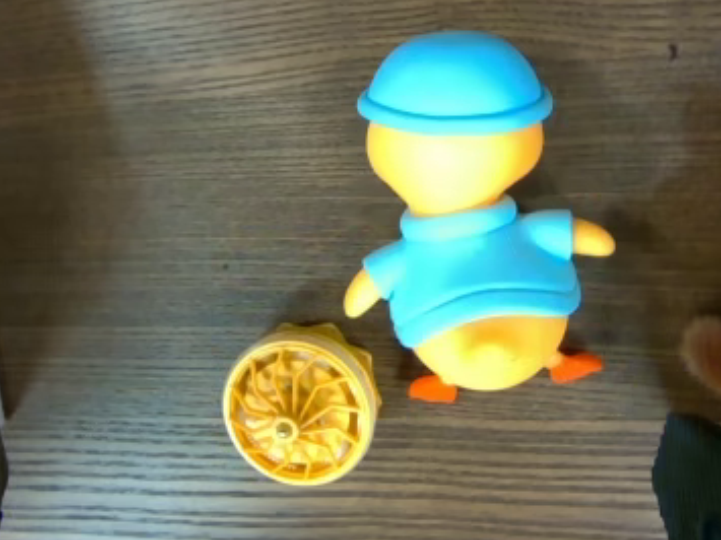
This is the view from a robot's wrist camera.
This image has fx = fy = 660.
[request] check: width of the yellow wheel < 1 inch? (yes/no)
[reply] no
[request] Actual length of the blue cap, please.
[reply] Best guess, 1.8 inches.
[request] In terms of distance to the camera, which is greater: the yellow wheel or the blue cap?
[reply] The yellow wheel, I'd say.
